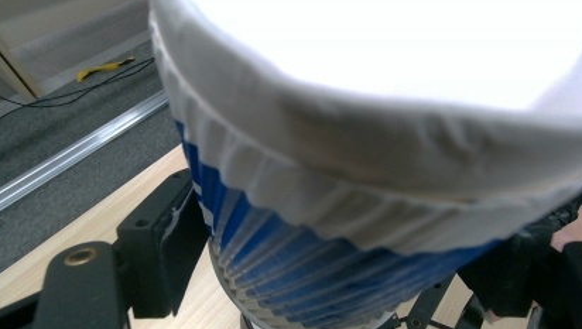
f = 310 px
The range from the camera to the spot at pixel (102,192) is 1.14 m.
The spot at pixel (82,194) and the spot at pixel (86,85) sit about 0.61 m from each other.
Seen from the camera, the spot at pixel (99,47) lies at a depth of 1.56 m.
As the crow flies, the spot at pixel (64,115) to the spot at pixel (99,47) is 0.45 m.
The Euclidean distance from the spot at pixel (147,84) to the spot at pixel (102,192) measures 0.61 m.
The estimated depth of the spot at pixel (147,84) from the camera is 1.48 m.
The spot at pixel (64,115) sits 1.33 m from the camera.
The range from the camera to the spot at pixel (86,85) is 1.44 m.
